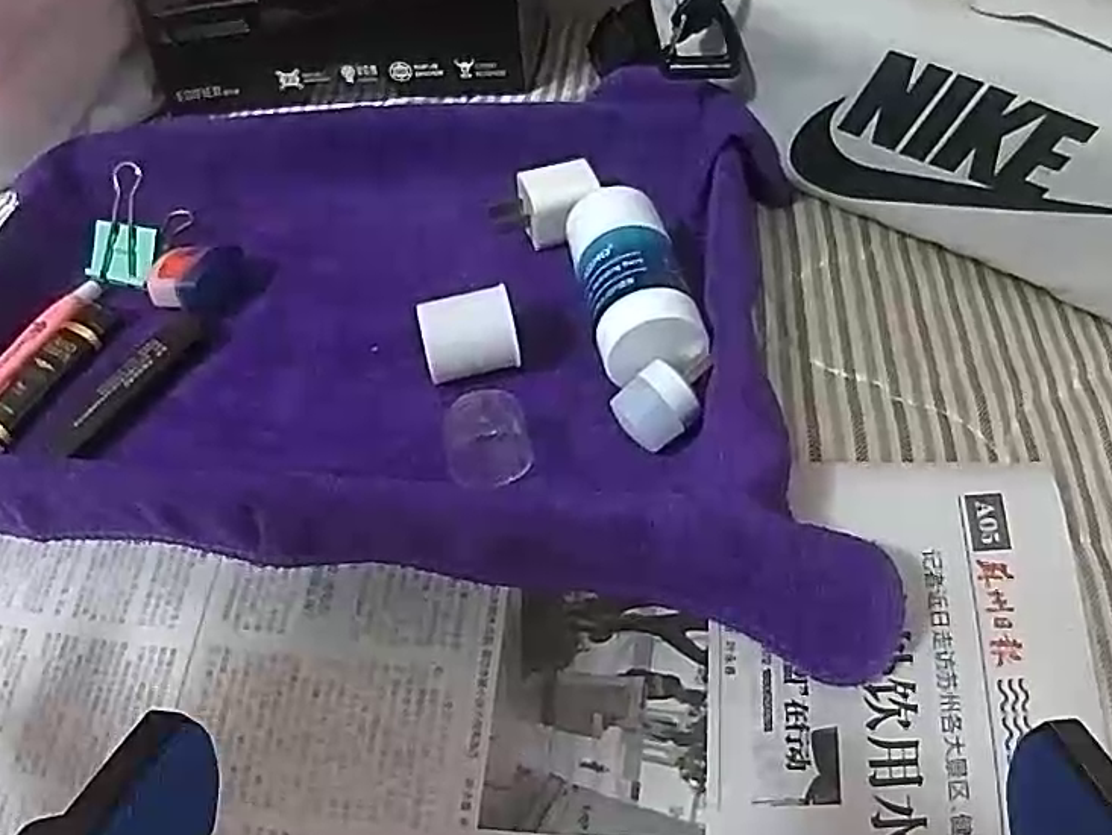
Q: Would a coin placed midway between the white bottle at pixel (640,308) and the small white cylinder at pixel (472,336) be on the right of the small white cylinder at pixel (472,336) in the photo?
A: Yes.
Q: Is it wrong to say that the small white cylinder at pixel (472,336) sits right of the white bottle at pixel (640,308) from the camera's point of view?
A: Yes.
